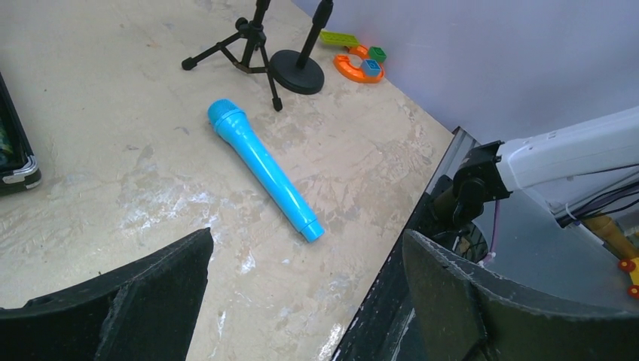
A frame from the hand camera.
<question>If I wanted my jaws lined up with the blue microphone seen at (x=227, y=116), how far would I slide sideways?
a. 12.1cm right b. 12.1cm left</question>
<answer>b</answer>
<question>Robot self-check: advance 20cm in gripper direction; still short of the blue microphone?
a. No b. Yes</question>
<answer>b</answer>
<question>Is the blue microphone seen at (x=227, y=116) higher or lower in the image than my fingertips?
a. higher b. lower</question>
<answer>a</answer>
